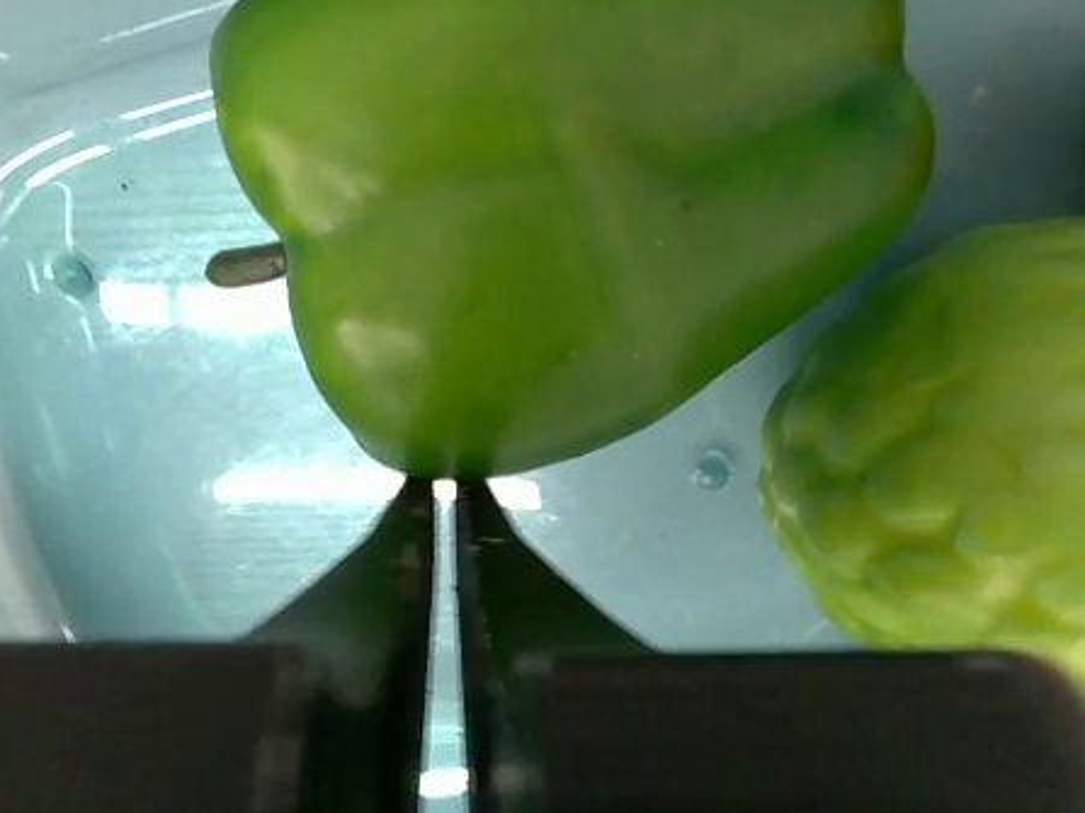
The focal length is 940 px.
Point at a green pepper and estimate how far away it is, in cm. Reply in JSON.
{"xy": [566, 171], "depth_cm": 10.8}
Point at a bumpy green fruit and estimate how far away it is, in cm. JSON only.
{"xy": [1003, 472], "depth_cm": 12.5}
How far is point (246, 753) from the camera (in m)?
0.03
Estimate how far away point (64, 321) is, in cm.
19.9
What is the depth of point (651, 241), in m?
0.11
